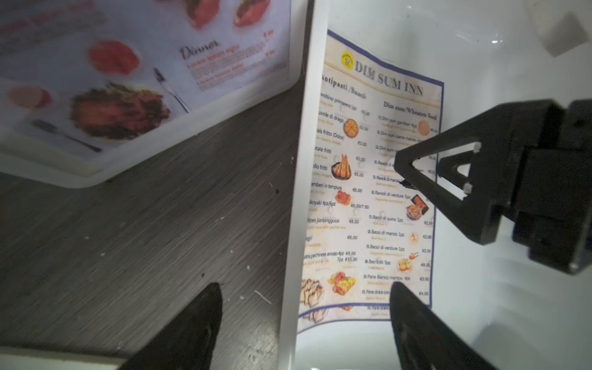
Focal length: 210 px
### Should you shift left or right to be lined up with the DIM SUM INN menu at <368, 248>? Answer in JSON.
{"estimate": "right"}

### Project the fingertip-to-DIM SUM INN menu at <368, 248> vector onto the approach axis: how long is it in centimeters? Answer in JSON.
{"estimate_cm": 7.1}

